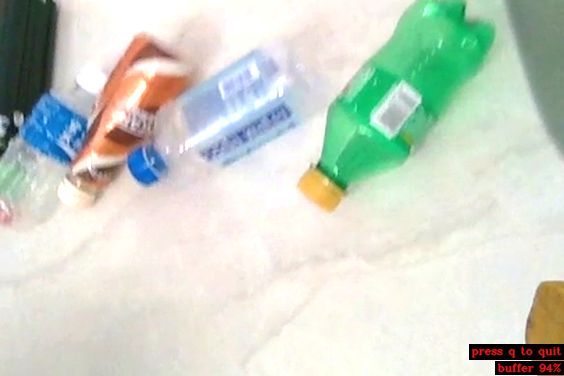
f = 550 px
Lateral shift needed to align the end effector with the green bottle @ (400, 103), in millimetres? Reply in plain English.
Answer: 91 millimeters to the right, more or less.
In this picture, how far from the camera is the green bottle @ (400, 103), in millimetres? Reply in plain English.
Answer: It's roughly 334 millimeters from the lens.
